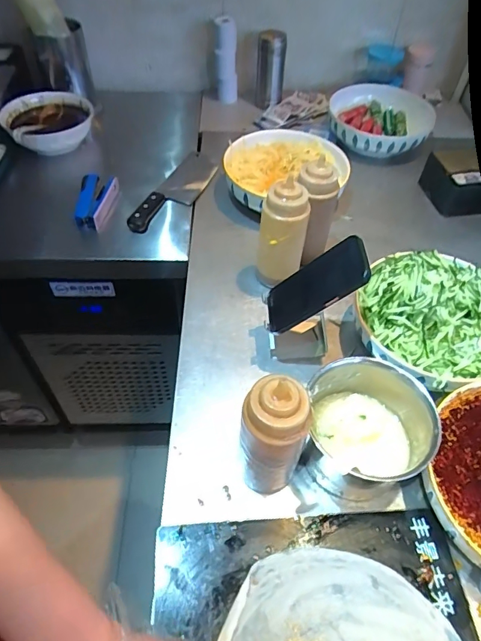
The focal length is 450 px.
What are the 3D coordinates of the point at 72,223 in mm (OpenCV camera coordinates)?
(-289, -166, 773)

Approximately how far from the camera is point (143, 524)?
1149 millimetres

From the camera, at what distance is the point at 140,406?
114.5 cm

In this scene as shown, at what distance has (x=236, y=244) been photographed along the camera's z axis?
78.0 cm

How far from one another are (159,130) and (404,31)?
58.9cm

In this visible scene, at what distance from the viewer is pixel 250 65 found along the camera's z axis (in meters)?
1.038

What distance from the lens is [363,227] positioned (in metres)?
0.838

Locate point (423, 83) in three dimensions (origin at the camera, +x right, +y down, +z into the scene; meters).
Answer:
(0.441, -0.571, 1.084)

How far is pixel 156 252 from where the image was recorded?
0.751 m

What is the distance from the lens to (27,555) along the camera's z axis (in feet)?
1.075

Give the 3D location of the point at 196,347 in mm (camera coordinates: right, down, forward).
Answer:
(-63, 38, 641)

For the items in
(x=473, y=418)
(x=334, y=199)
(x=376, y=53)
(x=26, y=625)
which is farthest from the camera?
(x=376, y=53)

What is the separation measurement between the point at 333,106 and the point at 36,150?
62.9cm

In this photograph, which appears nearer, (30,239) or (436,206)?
(30,239)

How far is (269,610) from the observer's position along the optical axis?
42.2 cm

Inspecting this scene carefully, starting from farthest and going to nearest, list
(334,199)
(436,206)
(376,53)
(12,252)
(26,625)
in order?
(376,53)
(436,206)
(12,252)
(334,199)
(26,625)

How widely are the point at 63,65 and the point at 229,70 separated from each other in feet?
1.259

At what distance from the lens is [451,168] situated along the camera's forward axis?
2.990 ft

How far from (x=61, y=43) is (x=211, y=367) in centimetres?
75.8

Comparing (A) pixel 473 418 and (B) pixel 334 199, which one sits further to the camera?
(B) pixel 334 199

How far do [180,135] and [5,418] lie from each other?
0.828 metres

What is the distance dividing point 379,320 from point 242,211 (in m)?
0.336

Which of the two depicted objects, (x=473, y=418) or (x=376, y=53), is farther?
(x=376, y=53)
